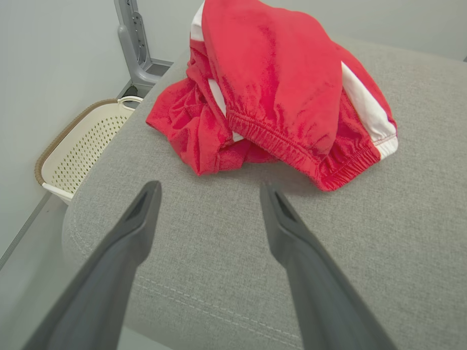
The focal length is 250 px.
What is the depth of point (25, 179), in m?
0.520
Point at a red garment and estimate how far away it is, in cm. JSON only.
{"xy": [278, 93], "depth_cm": 19.4}
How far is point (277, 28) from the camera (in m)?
0.216
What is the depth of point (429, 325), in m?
0.181
